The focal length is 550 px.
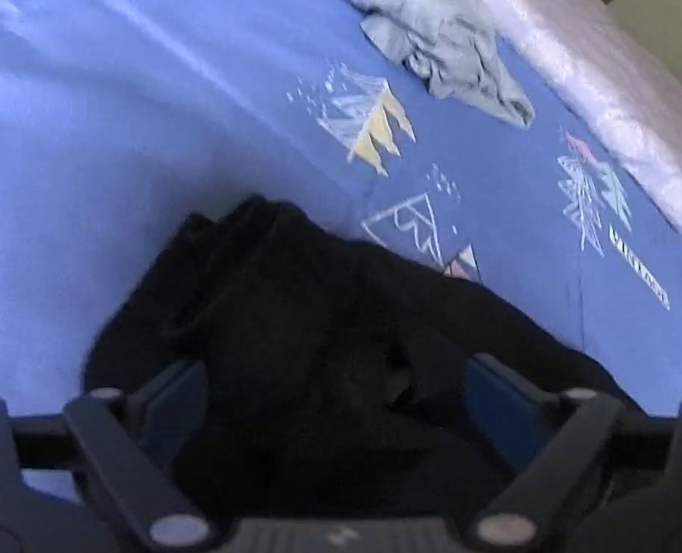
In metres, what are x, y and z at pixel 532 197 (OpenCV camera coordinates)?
(0.205, -0.082, 0.563)

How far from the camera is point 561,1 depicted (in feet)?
3.33

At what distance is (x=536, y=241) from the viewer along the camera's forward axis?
0.52m

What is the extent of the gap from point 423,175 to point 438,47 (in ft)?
0.46

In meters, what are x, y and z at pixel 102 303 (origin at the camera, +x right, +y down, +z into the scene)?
(-0.100, 0.013, 0.218)

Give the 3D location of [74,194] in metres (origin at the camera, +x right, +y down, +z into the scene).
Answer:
(-0.123, -0.036, 0.233)

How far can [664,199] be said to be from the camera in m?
0.89

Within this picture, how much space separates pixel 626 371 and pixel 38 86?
21.97 inches

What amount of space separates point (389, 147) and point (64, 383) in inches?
12.33

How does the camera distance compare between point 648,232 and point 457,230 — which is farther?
point 648,232

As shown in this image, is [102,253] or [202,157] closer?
[102,253]

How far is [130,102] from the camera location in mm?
281

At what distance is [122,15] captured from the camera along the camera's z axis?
310 mm

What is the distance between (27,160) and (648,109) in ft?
3.59

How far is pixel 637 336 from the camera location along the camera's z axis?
1.865ft

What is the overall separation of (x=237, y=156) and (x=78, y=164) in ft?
0.33

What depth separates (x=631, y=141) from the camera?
2.799 ft

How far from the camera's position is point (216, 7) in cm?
38.1

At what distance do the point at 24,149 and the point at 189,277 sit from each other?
4.04 inches

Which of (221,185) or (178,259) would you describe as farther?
(221,185)

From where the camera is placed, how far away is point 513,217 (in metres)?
0.51

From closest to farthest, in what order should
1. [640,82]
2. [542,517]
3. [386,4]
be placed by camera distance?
[542,517]
[386,4]
[640,82]

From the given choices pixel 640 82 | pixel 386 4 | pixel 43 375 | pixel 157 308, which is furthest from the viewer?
pixel 640 82
